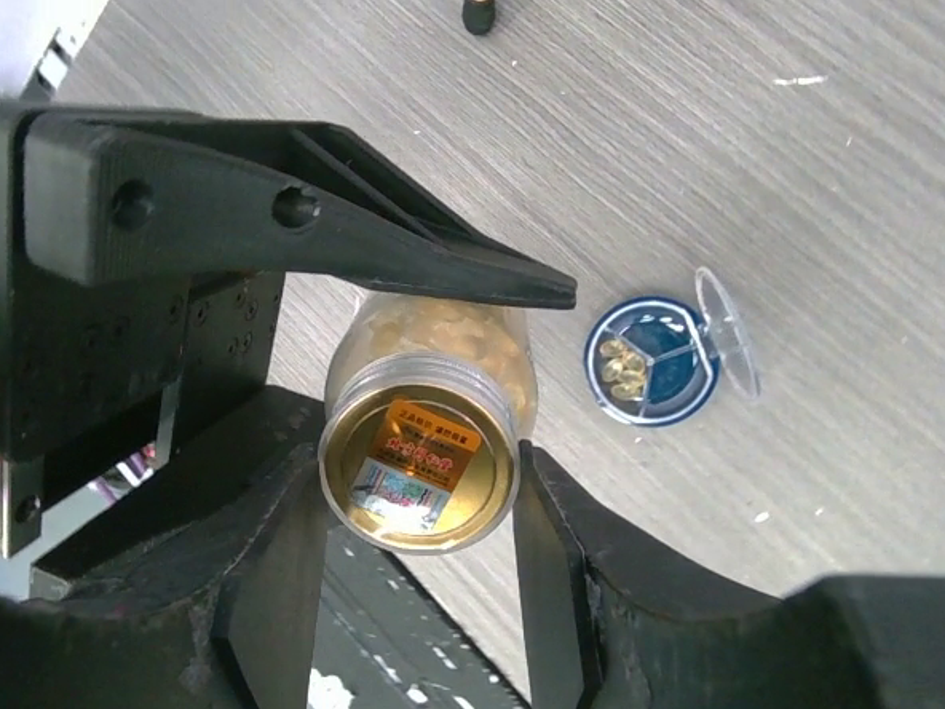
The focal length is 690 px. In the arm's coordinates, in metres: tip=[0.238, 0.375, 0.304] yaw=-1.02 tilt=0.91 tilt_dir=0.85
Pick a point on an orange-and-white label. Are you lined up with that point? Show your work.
Orange-and-white label: pixel (419, 473)
Where the gripper would land if lowered straight down: (417, 460)
Gap right in the picture ≈ 0.006 m
Gap up in the picture ≈ 0.000 m
Picture right, in the arm's axes = (cos(yaw), sin(yaw)) = (cos(-1.02), sin(-1.02)) = (0.523, -0.852)
Picture up, in the arm's axes = (-sin(yaw), cos(yaw)) = (0.852, 0.523)
Move = gap right × picture right + gap up × picture up = 0.006 × (0.523, -0.852) + 0.000 × (0.852, 0.523) = (0.003, -0.005) m
Goal = tip + move = (0.238, 0.375) + (0.003, -0.005) = (0.241, 0.370) m
Length of the move = √(0.003² + (-0.005)²) = 0.006 m
Lined up (within 0.02 m)? 0.006 < 0.02, so yes
